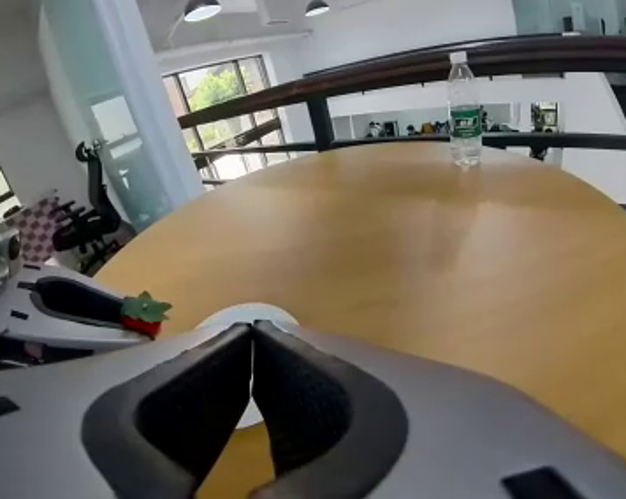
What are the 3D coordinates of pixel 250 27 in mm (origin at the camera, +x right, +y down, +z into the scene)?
(-1128, -4556, 4156)

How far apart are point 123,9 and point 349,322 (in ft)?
4.807

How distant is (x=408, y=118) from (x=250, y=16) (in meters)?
4.120

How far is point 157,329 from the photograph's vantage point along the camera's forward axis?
17.8cm

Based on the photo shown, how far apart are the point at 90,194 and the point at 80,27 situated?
56.96 inches

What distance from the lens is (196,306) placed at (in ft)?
1.216

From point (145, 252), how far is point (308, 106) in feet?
2.249

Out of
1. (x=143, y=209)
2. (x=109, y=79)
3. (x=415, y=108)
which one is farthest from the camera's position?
(x=415, y=108)

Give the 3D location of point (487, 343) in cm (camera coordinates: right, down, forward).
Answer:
(17.2, 9.7, 25.1)

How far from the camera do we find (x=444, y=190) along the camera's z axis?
0.480 meters

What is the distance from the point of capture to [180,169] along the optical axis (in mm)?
1155

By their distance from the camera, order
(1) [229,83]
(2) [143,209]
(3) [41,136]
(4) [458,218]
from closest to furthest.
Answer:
1. (4) [458,218]
2. (2) [143,209]
3. (3) [41,136]
4. (1) [229,83]

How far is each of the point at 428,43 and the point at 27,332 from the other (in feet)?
22.312

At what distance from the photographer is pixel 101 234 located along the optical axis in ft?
6.097

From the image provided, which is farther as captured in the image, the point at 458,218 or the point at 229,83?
the point at 229,83

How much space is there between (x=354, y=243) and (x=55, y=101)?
13.450 ft

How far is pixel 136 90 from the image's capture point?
870 mm

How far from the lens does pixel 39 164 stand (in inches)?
92.43

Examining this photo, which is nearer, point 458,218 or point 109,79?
point 458,218

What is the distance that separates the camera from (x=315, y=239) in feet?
1.482

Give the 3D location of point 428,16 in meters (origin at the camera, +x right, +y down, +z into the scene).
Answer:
(2.693, -4.623, 4.163)

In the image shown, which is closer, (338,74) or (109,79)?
(338,74)

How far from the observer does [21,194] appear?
7.530ft
